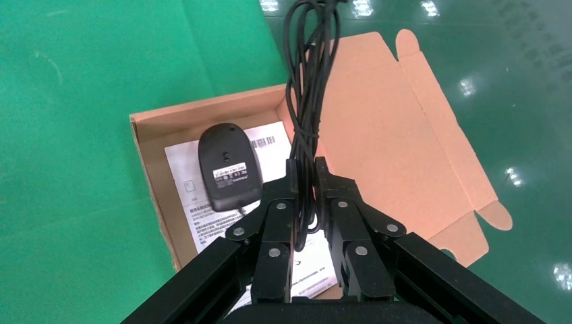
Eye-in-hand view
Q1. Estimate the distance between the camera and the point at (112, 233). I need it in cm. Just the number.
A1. 27.5

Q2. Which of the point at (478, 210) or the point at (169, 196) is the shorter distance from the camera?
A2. point at (169, 196)

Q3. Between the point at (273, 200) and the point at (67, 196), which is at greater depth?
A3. point at (67, 196)

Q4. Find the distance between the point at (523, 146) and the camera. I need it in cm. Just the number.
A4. 53.1

